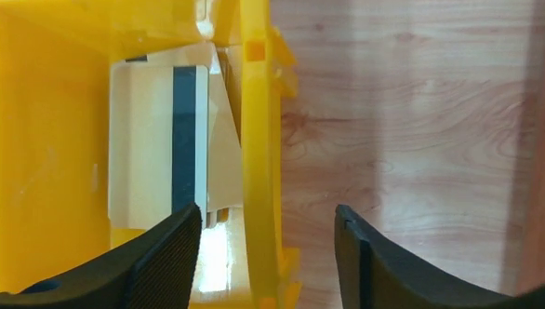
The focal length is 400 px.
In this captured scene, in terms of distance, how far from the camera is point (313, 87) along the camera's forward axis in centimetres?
21.2

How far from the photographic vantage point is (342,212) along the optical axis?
0.133m

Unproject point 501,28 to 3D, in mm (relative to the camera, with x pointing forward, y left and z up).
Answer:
(194, -113, 62)

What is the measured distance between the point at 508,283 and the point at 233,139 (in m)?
0.155

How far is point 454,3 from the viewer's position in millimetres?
199

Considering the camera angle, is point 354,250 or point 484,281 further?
point 484,281

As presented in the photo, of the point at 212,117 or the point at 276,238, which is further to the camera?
the point at 212,117

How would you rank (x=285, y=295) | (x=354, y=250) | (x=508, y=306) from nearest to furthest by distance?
1. (x=508, y=306)
2. (x=354, y=250)
3. (x=285, y=295)

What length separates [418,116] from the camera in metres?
0.201

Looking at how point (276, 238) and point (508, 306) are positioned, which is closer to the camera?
point (508, 306)

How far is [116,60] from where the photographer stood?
0.719 ft

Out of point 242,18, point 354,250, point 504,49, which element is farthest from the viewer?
point 504,49

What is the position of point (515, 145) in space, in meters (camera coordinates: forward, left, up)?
(0.192, -0.119, 0.004)

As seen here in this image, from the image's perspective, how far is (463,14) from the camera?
19.8 centimetres

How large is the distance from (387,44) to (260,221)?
120 mm

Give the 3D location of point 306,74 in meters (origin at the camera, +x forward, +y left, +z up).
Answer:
(0.214, -0.018, 0.042)

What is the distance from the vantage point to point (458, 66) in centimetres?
19.8

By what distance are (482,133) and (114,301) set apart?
0.184 m

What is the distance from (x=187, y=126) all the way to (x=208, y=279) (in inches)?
3.29

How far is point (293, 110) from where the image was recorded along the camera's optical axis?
0.214 metres

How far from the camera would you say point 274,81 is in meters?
0.145

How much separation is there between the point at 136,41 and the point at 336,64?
0.102 m

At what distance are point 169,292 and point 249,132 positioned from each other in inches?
2.31
